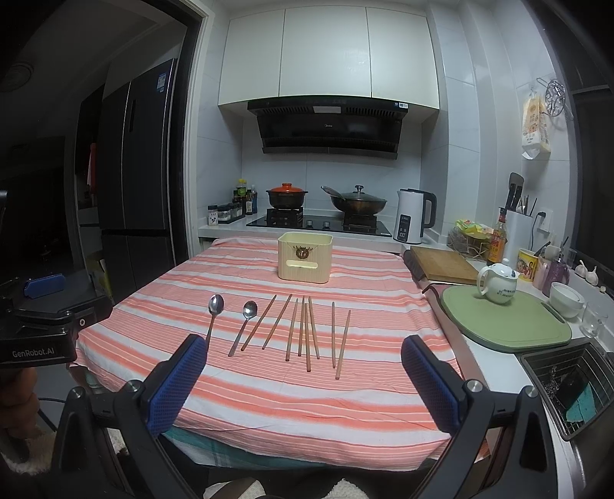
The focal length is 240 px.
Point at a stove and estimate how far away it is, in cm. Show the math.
Location: (288, 219)
Edges: (265, 216), (384, 225)
Apparent size = √((384 - 265)² + (225 - 216)²) = 119 px
Real size ≈ 69.7 cm
Distance from the camera = focal length × real size / apparent size = 240 × 69.7 / 119 = 140.6 cm
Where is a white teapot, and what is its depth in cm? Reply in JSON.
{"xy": [499, 278], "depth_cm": 41.8}
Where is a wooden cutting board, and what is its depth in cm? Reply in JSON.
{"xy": [444, 265], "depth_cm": 67.3}
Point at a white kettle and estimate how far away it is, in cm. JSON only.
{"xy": [410, 224], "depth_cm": 96.0}
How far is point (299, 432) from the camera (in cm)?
25.7
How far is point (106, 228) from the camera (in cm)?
128.3
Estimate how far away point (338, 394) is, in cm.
32.9
